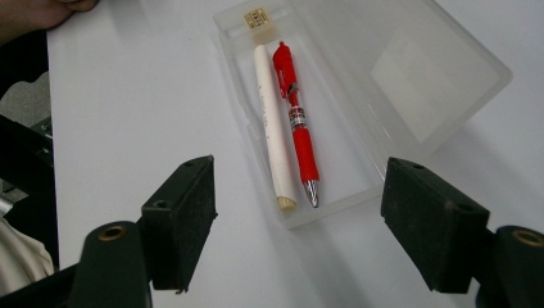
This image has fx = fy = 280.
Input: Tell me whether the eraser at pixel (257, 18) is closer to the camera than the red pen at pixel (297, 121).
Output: no
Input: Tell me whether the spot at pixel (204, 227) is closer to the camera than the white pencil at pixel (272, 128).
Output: yes
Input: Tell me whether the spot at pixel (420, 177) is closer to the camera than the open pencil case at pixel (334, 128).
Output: yes
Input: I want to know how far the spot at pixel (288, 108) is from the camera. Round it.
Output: 21 centimeters, roughly.
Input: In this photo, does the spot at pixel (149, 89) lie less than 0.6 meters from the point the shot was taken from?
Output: yes
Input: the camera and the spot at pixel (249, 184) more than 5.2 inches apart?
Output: yes
